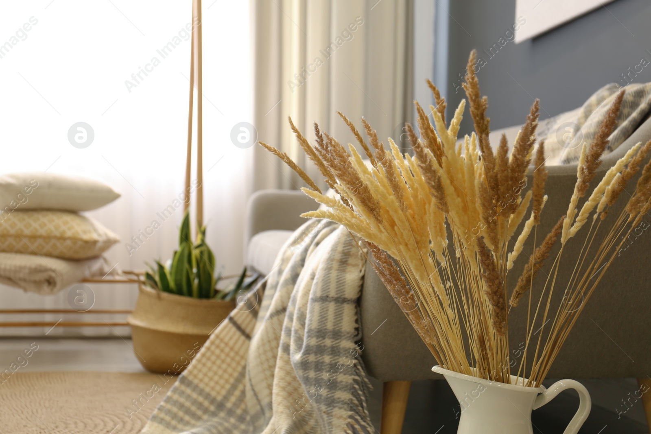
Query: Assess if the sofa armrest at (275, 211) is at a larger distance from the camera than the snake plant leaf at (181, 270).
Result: yes
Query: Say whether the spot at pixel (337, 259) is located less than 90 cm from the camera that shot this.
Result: no
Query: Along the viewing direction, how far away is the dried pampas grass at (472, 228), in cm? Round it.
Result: about 126 cm
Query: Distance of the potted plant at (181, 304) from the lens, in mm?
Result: about 2539 mm
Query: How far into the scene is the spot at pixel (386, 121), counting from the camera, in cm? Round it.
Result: about 389 cm
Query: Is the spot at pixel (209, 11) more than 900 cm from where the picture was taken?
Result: no
